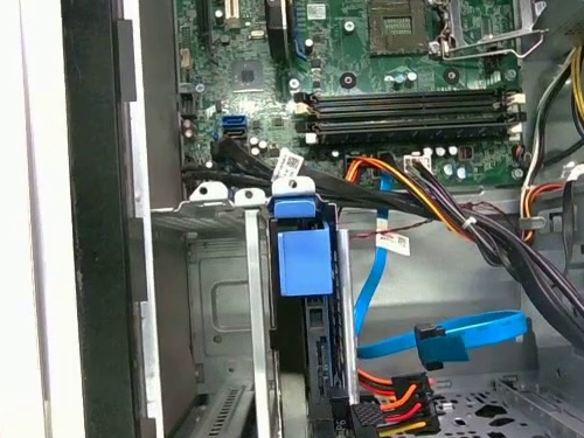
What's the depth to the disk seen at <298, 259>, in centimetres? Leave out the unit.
18.8
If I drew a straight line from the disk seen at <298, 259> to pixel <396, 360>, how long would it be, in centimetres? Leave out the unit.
19.2
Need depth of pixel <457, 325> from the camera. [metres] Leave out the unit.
0.210
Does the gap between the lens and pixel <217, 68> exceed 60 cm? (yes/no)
no
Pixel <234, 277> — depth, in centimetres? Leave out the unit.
34.1
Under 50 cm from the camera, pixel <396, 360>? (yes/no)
yes
